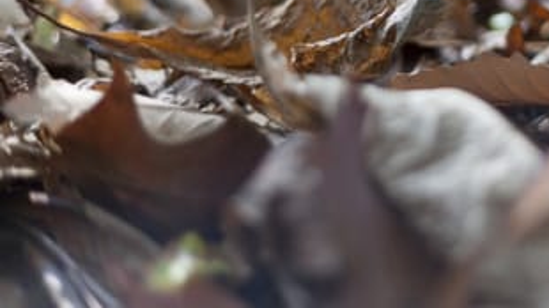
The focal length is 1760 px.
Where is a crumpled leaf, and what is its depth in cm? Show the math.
Pixel: (303, 30)
Endpoints: (87, 34), (438, 9)
Size in pixels = sqrt((438 - 87)^2 + (34 - 9)^2) = 352 px
True size: about 8.8 cm
Distance = focal length * true size / size in pixels = 1760 * 8.8 / 352 = 44.0 cm
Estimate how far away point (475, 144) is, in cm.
35.4
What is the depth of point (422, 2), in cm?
42.1
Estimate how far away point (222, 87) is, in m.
0.430
